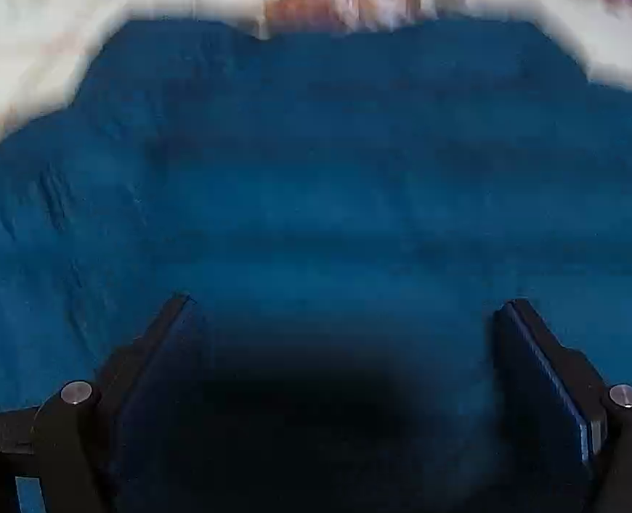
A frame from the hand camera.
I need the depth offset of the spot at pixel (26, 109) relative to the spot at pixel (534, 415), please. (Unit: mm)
171 millimeters

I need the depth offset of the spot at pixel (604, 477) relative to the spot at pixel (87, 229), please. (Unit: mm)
-115 millimeters

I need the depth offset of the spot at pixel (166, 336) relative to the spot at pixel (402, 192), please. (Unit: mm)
-83 millimeters

